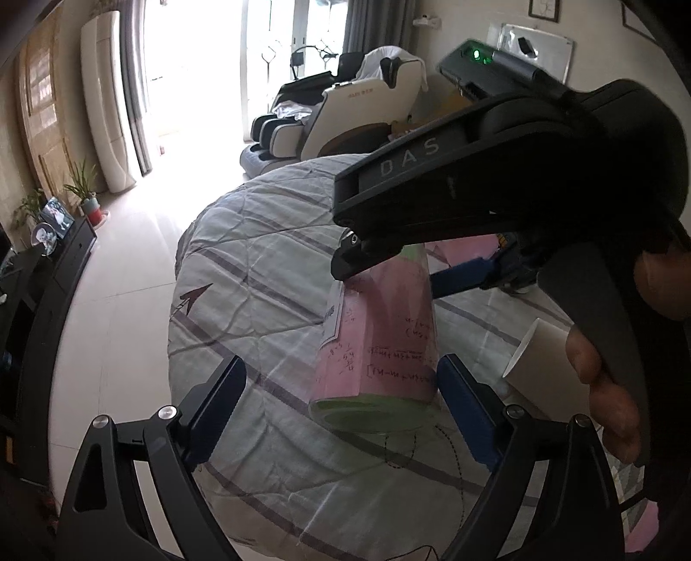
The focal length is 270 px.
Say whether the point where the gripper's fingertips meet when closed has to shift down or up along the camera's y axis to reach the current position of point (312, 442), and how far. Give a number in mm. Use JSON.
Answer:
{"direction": "down", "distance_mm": 56}

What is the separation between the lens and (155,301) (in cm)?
100.2

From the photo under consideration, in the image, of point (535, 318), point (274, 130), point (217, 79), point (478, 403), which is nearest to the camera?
point (478, 403)

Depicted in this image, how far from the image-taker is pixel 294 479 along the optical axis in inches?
4.61

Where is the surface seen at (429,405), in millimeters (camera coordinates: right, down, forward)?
(41, 55, 106)

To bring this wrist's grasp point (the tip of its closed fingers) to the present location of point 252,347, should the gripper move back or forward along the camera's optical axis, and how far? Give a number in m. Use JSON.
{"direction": "forward", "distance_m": 0.041}

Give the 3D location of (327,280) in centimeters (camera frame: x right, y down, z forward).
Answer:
(-1.0, -0.3, 21.7)

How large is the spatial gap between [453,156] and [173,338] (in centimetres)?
20.7

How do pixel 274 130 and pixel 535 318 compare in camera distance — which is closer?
pixel 535 318

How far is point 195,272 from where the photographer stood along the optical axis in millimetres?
211

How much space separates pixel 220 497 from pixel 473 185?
187 millimetres

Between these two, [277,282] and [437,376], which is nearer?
[437,376]

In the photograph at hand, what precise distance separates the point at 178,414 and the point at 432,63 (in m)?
2.744

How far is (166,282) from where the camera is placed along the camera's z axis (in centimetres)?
107.9

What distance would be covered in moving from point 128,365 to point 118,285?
497 millimetres

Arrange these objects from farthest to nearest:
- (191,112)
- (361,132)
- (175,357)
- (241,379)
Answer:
1. (191,112)
2. (361,132)
3. (175,357)
4. (241,379)

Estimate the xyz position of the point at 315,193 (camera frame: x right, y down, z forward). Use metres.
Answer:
(-0.029, -0.109, 0.305)

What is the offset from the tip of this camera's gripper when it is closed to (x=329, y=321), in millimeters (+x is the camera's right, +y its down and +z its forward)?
(-5, -16, 6)

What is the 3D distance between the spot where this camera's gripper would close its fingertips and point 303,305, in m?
0.076

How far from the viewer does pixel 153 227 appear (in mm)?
1345

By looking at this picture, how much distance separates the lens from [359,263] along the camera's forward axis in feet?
0.412

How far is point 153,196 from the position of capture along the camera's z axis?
62.16 inches

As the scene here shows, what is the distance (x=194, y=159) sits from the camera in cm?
201.1

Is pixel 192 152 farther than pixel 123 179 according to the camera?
Yes

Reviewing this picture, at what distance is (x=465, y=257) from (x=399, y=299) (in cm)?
13.4

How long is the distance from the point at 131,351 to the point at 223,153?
1.957 metres

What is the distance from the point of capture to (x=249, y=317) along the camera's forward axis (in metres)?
0.187
